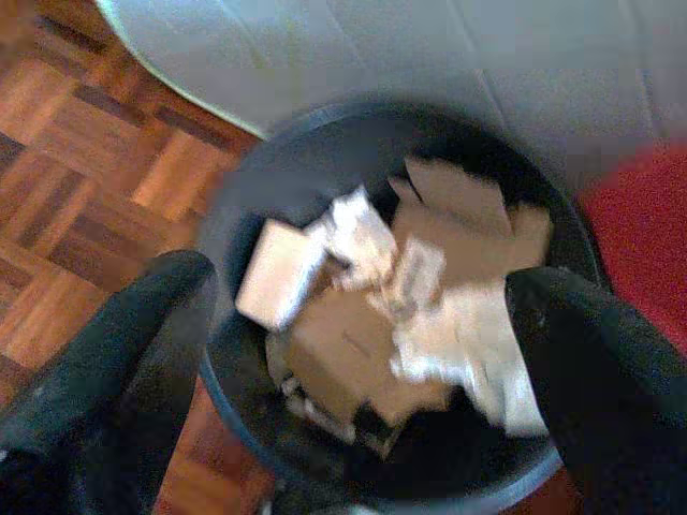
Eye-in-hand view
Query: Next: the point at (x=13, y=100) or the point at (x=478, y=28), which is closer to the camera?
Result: The point at (x=478, y=28)
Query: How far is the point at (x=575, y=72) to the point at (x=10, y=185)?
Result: Approximately 70.0 centimeters
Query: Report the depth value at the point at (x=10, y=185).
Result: Approximately 60.2 centimeters
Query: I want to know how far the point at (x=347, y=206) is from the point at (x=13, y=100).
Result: Approximately 55.5 centimeters
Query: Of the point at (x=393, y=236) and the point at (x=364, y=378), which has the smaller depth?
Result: The point at (x=364, y=378)
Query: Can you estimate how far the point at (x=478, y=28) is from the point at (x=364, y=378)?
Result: Approximately 27.9 centimeters
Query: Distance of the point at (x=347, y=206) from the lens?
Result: Approximately 44.3 centimeters
